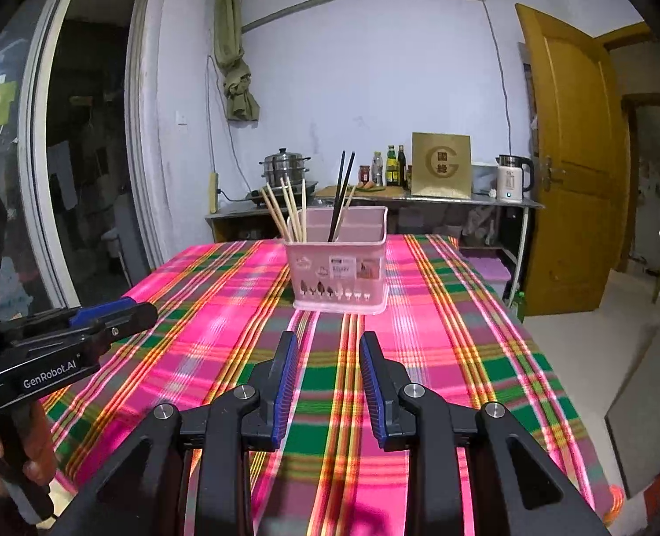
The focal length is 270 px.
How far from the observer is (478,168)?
1.28 m

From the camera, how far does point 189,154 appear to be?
1227mm

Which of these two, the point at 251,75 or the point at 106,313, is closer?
the point at 106,313

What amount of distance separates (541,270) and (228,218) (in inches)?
75.50

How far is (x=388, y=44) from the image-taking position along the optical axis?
125.2 centimetres

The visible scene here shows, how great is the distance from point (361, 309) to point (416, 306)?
0.278 ft

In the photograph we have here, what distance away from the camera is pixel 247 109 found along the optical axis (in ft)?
5.06

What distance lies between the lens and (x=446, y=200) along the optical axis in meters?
1.15

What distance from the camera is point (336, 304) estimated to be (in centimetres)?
40.9

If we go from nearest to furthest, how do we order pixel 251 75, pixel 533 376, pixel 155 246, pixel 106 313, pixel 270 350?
pixel 106 313, pixel 533 376, pixel 270 350, pixel 155 246, pixel 251 75

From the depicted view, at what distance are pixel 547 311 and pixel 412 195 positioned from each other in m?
1.19

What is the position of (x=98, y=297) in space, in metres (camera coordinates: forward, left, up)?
(1.866, 2.208, -0.275)

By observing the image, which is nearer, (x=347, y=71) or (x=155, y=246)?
(x=155, y=246)

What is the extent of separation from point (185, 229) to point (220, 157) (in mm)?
519

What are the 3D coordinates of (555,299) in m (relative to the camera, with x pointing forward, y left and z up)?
(1.280, -1.453, -0.193)

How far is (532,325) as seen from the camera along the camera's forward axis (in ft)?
4.20

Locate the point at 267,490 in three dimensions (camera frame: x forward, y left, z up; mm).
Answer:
(160, 50, -181)

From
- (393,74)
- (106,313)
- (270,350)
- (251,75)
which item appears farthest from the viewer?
(251,75)

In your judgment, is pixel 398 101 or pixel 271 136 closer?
pixel 398 101

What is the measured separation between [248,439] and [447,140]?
1.32m

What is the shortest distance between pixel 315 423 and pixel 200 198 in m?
1.44

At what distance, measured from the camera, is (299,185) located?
54.91 inches

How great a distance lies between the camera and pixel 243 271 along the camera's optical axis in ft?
1.90
